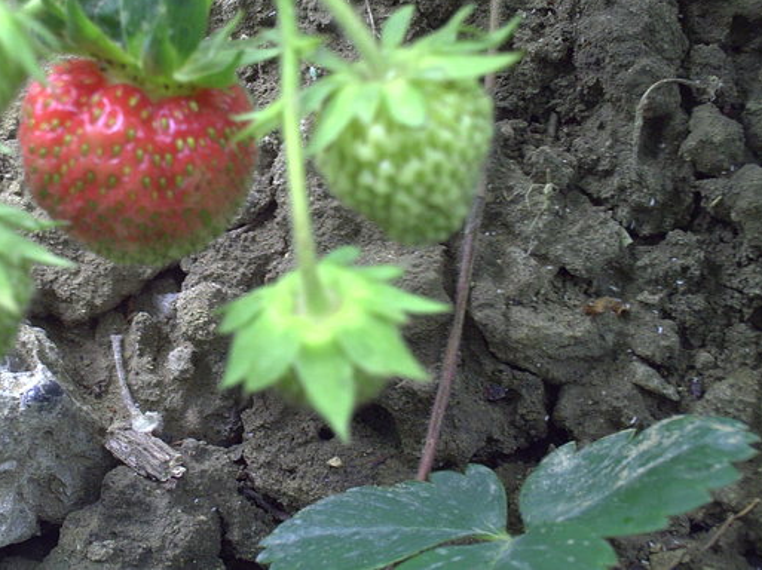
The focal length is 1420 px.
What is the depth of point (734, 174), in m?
0.273
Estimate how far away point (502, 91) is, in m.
0.294
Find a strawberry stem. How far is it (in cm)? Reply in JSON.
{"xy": [294, 137], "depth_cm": 17.7}
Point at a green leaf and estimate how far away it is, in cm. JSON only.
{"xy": [636, 475], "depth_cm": 22.7}
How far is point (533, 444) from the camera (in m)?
0.265
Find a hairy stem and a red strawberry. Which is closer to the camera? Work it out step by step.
Hairy stem: pixel (476, 204), depth: about 27.1 cm
Red strawberry: pixel (134, 162), depth: about 20.9 cm
Depths: 20.9 < 27.1
Closer to the camera: red strawberry
